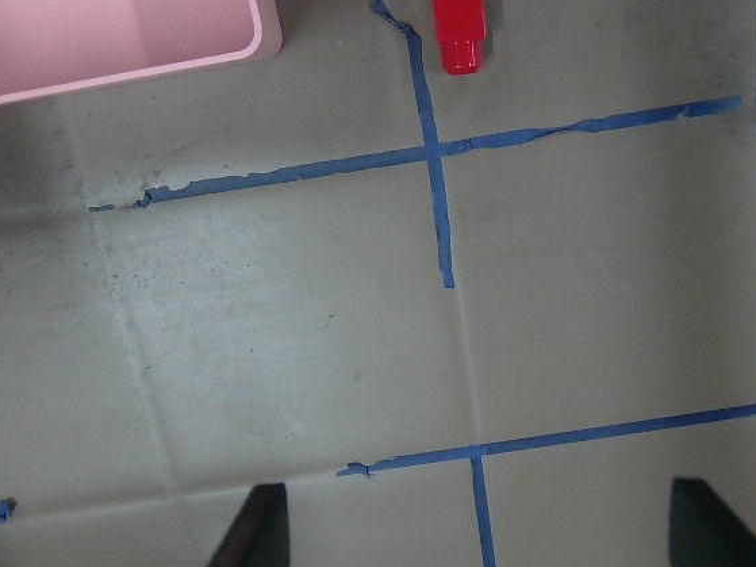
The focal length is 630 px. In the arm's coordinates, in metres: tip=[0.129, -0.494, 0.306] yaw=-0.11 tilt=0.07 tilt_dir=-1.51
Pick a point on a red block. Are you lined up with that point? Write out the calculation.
Red block: at (460, 23)
Where the gripper would land: (440, 268)
Offset right in the image ≈ 0.016 m
Offset up in the image ≈ 0.166 m
Image right, in the arm's axes = (cos(yaw), sin(yaw)) = (cos(-0.11), sin(-0.11)) = (0.994, -0.110)
Image up, in the arm's axes = (-sin(yaw), cos(yaw)) = (0.110, 0.994)
Move = offset right * image right + offset up * image up = 0.016 * (0.994, -0.110) + 0.166 * (0.110, 0.994) = (0.034, 0.163) m
New position = tip + move = (0.129, -0.494) + (0.034, 0.163) = (0.163, -0.331) m
Distance to move = sqrt(0.034^2 + 0.163^2) = 0.167 m
Lined up (within 0.02 m)? 0.167 >= 0.02, so no
